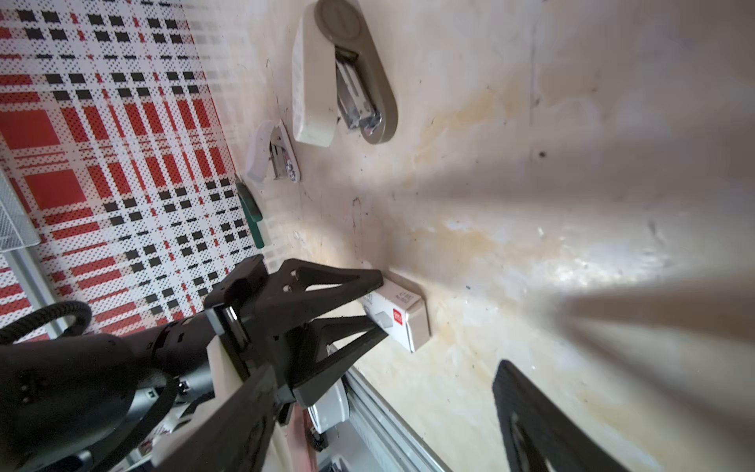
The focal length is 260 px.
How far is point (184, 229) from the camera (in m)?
0.691
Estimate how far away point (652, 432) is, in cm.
8.4
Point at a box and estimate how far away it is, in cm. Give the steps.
Position in the image: (394, 307)
Edges: (377, 289), (428, 339)
Size in pixels = √((428 - 377)² + (339 - 289)²) = 71 px
Real size ≈ 4.4 cm
Distance = focal length × real size / size in pixels = 260 × 4.4 / 71 = 16.1 cm
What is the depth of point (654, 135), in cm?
6.4
